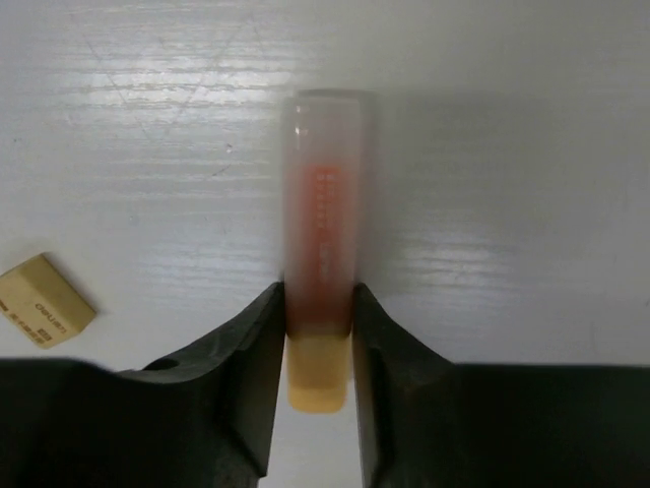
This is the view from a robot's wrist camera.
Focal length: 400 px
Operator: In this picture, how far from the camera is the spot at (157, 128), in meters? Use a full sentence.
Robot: Relative to the camera, the spot at (157, 128) sits at a depth of 0.125 meters.
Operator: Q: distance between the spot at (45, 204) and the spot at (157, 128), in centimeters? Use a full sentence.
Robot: The straight-line distance between the spot at (45, 204) and the spot at (157, 128) is 5.3 centimeters.
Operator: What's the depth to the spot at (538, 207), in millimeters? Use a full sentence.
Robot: In this image, the depth of the spot at (538, 207) is roughly 130 millimeters.
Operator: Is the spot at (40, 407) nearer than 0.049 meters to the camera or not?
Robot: yes
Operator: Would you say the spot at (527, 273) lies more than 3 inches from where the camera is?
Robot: yes
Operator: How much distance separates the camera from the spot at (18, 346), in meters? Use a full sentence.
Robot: The spot at (18, 346) is at a depth of 0.171 meters.
